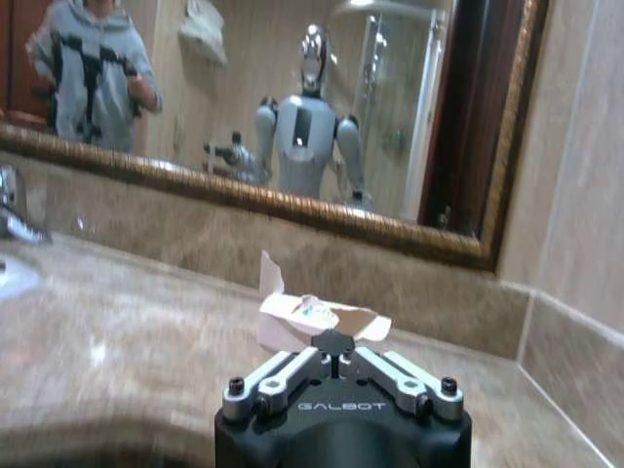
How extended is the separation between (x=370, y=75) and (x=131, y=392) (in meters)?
2.134

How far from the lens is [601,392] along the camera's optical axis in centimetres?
44.0

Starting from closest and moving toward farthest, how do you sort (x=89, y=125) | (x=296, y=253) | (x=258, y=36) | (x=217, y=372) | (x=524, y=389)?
1. (x=217, y=372)
2. (x=524, y=389)
3. (x=296, y=253)
4. (x=89, y=125)
5. (x=258, y=36)

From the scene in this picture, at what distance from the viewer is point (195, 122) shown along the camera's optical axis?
2266mm

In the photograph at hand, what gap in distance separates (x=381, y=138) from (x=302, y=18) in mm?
853

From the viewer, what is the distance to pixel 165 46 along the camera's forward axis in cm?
187.6

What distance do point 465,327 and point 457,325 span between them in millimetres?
16

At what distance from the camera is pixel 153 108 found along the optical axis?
1520mm

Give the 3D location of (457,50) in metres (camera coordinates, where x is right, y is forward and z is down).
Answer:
(0.623, 1.373, -0.624)

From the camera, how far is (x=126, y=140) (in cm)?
148.2

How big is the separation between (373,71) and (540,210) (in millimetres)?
1713

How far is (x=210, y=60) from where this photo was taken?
2265mm

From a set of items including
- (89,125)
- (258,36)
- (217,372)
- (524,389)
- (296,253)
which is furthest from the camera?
(258,36)

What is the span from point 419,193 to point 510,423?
104.6 centimetres

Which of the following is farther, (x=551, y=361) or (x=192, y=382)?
(x=551, y=361)

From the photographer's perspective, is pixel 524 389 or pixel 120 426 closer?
pixel 120 426

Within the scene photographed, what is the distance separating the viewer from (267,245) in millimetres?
701

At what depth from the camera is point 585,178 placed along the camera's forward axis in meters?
0.551

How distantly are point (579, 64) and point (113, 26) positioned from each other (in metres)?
1.755

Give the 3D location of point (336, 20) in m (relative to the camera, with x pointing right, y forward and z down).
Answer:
(0.146, 2.090, -1.093)

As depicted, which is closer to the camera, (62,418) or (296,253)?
(62,418)

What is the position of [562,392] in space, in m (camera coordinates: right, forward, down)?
(0.397, 0.505, 0.182)

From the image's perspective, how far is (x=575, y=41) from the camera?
2.066 feet
